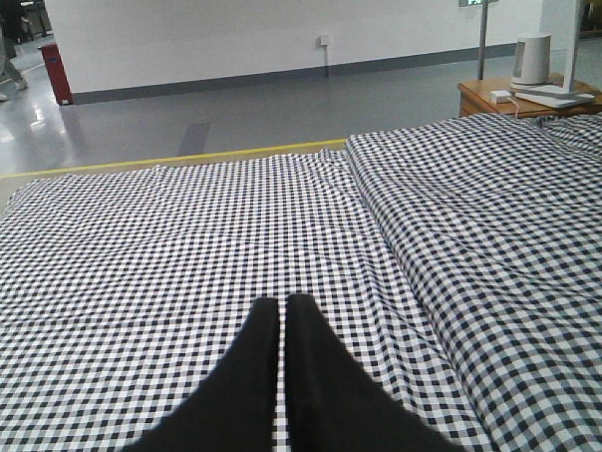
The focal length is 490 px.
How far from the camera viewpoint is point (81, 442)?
25.41 inches

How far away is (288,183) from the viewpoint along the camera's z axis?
1312 mm

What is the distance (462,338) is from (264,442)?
2.159 ft

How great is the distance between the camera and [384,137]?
1.370 metres

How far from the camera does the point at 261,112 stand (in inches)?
149.40

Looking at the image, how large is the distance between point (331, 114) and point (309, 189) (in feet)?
7.955

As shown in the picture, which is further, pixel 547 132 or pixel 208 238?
pixel 547 132

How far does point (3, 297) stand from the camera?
960mm

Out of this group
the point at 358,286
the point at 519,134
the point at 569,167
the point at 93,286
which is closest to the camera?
the point at 358,286

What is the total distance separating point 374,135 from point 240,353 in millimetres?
1353

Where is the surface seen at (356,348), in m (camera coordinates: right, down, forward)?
(0.082, 0.182, 0.751)

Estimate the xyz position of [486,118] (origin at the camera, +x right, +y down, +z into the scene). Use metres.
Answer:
(0.506, -0.294, 1.371)

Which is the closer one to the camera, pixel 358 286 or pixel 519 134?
pixel 358 286

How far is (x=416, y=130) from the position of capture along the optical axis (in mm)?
1370

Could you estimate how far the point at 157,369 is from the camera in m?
0.746

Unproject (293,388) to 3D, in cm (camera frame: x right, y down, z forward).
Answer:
(-0.2, 3.5, 10.9)

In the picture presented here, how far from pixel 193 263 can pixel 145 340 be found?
221 mm

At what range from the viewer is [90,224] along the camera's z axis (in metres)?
1.206

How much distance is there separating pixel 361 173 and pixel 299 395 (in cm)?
113.9

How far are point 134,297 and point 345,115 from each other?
2.836m

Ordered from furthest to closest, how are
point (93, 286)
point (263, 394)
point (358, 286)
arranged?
point (93, 286)
point (358, 286)
point (263, 394)

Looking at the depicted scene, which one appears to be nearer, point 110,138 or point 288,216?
point 288,216

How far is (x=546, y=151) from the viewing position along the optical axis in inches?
44.32
